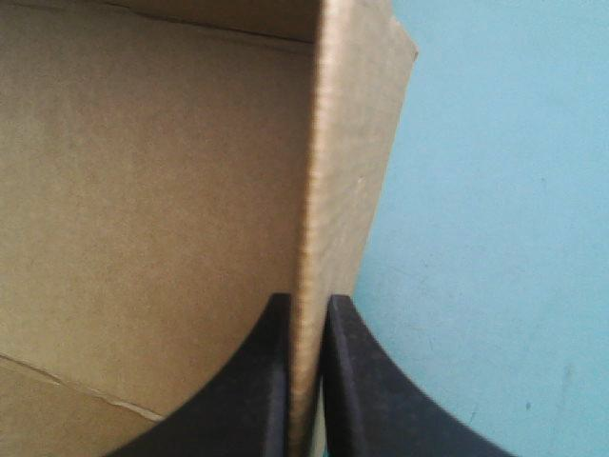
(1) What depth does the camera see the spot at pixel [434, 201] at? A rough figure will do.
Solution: Estimated at 38 cm.
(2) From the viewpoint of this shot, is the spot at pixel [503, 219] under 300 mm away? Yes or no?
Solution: No.
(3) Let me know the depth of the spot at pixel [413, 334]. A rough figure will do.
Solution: The depth is 35 cm.
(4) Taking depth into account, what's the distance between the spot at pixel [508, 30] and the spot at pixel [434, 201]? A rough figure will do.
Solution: They're about 18 cm apart.
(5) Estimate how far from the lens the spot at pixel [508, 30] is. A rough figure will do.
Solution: Looks like 43 cm.
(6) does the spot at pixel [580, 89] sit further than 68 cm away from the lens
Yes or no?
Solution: No.
